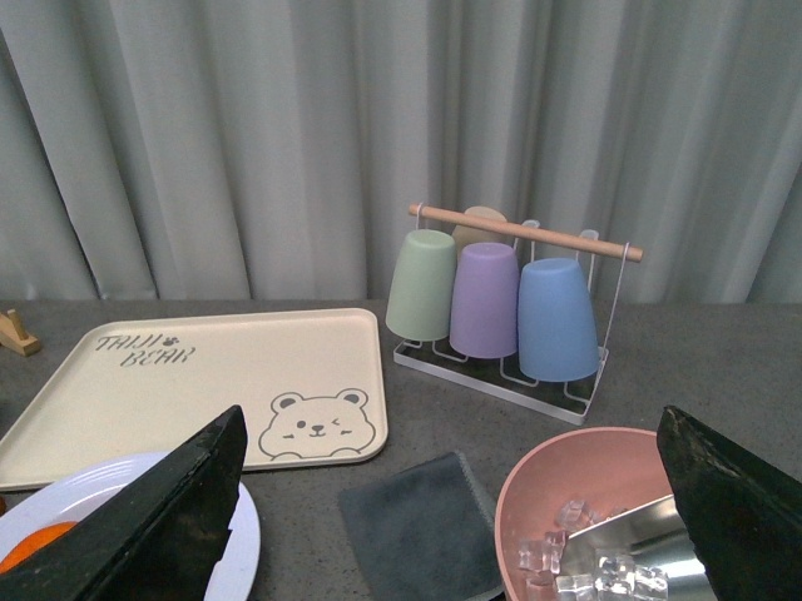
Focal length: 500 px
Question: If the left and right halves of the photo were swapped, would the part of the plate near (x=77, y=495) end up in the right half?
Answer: yes

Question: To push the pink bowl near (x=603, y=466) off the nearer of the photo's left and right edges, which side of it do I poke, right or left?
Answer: left

